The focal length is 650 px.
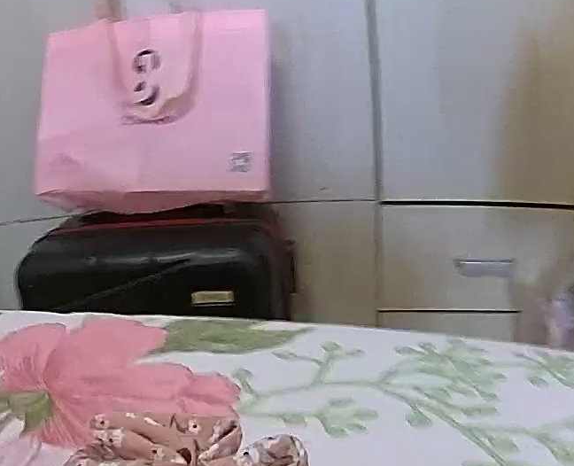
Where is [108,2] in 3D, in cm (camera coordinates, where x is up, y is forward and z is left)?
(35.1, 90.7, 24.3)

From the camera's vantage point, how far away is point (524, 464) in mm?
233

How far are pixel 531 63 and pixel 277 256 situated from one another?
1.615ft

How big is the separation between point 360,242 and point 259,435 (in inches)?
31.64

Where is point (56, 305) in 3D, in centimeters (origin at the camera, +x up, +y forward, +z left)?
(-8.9, 83.6, 30.4)

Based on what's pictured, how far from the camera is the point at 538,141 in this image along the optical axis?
973 millimetres

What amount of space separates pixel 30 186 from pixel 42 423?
83.0cm

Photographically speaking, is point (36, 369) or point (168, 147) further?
point (168, 147)

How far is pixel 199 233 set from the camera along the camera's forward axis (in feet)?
2.758

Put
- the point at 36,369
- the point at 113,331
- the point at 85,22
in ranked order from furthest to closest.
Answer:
1. the point at 85,22
2. the point at 113,331
3. the point at 36,369

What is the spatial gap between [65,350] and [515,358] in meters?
0.226

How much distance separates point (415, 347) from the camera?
31.6 centimetres

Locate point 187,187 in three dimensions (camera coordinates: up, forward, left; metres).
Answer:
(0.060, 0.838, 0.124)

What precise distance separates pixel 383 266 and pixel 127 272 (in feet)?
1.392

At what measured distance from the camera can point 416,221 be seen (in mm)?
1027

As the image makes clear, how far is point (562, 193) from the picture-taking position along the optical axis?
100.0 cm

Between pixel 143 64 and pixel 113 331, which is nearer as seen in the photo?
pixel 113 331

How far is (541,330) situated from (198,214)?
56.5 cm

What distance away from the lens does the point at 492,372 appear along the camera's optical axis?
29.6 cm

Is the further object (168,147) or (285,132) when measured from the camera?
(285,132)

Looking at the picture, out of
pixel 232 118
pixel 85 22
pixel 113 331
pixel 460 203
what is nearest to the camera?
pixel 113 331

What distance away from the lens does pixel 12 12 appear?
0.917m

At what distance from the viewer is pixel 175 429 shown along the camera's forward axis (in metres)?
0.147
